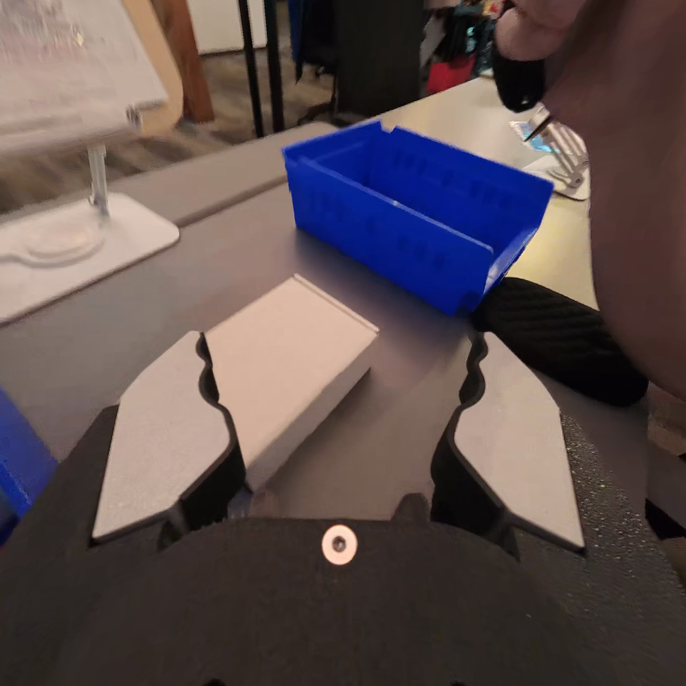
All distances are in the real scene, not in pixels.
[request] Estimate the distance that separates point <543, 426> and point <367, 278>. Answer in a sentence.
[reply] The straight-line distance between point <543, 426> and point <367, 278> is 0.317 metres.
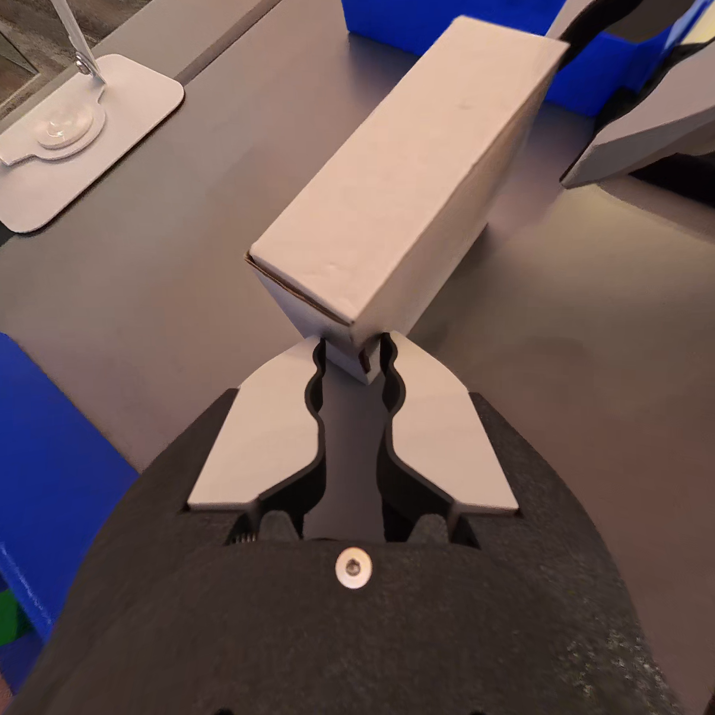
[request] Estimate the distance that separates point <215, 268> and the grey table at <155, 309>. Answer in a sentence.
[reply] The straight-line distance between point <215, 268> and the grey table at <155, 309> is 0.058 metres.
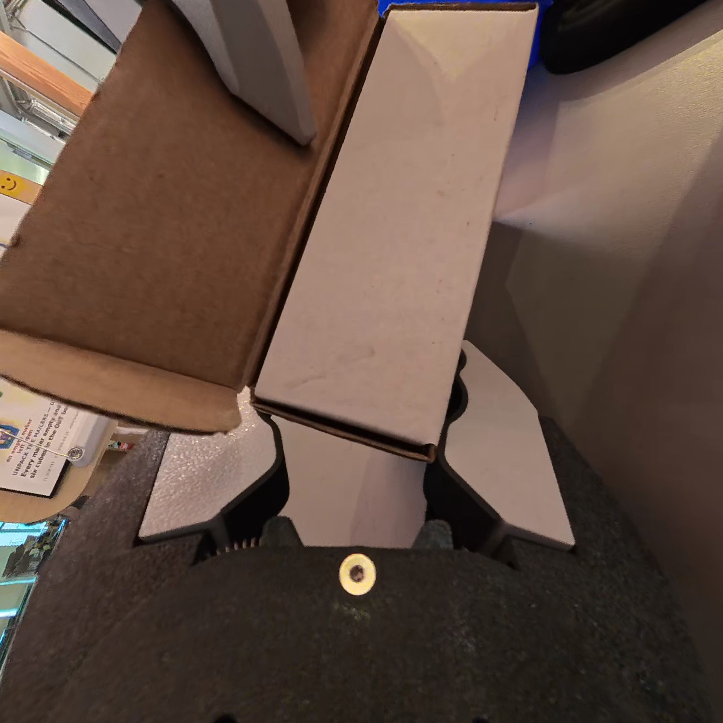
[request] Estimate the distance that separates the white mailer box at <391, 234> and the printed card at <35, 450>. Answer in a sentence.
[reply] The straight-line distance between the white mailer box at <391, 234> and the printed card at <35, 450> is 0.413 metres.
